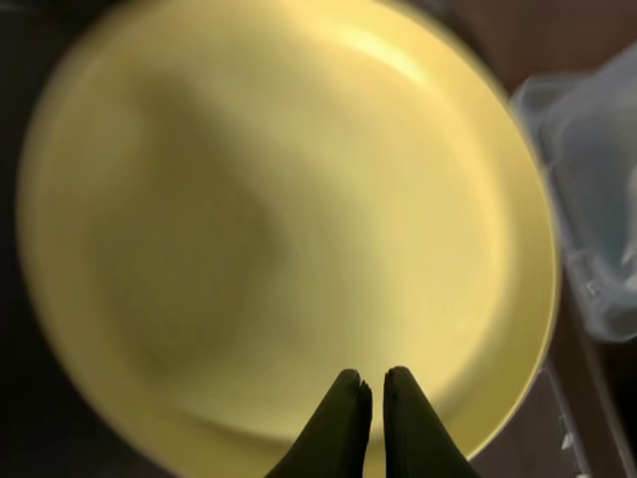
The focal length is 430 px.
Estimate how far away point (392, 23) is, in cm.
17.8
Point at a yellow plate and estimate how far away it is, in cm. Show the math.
Location: (284, 225)
Endpoints: (20, 238), (552, 238)
Size in pixels = 552 − 20 = 532 px
Actual size ≈ 18.9 cm
Depth = focal length × actual size / size in pixels = 430 × 18.9 / 532 = 15.3 cm
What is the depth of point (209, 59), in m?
0.149
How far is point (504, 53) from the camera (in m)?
0.233
